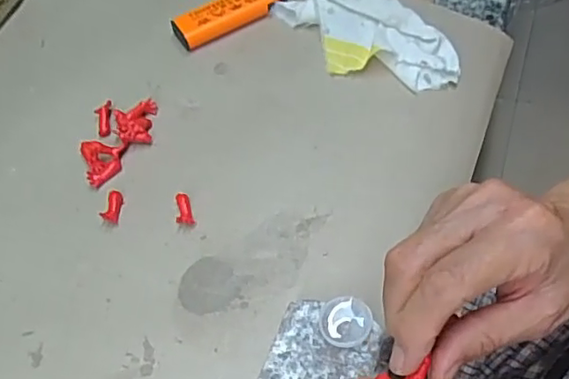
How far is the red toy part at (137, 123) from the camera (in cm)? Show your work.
Edges: (145, 99), (145, 145)
Real size ≈ 2.8 cm
Apparent size = 145 − 99 = 46 px
Focal length ≈ 590 px
Depth = focal length × real size ÷ apparent size = 590 × 2.8 ÷ 46 = 35.9 cm
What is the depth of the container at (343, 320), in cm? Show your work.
Edges: (320, 323), (375, 323)
Real size ≈ 2.8 cm
Apparent size = 375 − 320 = 55 px
Depth = focal length × real size ÷ apparent size = 590 × 2.8 ÷ 55 = 30.0 cm
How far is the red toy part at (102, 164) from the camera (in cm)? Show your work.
Edges: (95, 140), (95, 189)
Real size ≈ 3.1 cm
Apparent size = 189 − 140 = 49 px
Depth = focal length × real size ÷ apparent size = 590 × 3.1 ÷ 49 = 37.3 cm
